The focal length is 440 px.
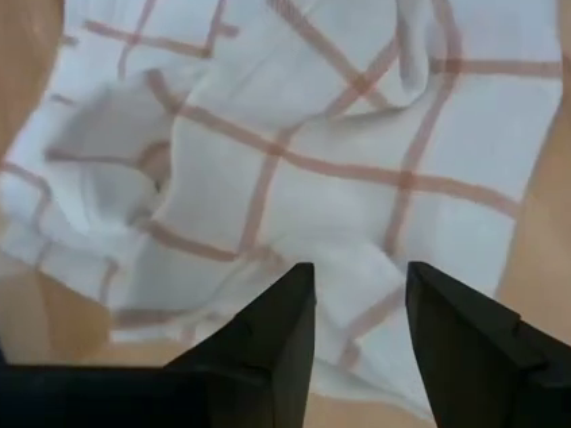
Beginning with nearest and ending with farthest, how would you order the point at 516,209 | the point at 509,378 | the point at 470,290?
the point at 509,378 → the point at 470,290 → the point at 516,209

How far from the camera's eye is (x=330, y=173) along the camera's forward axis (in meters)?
0.206

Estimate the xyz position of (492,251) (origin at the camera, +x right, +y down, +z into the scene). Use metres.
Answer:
(0.084, 0.015, 0.173)

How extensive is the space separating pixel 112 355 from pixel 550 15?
0.922 ft

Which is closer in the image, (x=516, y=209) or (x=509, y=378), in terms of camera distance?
(x=509, y=378)

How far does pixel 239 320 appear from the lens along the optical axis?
0.073 m

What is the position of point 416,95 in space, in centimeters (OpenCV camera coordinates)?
(5.9, -5.4, 19.4)

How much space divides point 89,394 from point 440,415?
6.8cm

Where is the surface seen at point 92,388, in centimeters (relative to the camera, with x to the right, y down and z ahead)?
(-1.5, 1.4, 3.6)

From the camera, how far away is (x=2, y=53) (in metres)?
0.380

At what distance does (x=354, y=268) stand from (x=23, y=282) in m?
0.239

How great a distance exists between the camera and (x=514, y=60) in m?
0.183

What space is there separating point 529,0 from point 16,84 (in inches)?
14.54

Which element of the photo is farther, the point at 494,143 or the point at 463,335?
the point at 494,143

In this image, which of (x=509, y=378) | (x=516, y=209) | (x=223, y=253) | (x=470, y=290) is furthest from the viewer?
(x=223, y=253)

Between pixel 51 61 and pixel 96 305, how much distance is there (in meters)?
0.201

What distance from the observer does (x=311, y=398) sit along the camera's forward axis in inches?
7.82

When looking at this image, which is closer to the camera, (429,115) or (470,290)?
(470,290)

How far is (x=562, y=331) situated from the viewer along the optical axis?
160 mm

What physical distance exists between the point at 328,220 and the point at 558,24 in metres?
0.131

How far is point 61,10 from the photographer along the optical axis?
355mm

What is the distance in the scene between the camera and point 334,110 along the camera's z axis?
20.9 cm

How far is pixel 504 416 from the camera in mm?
58
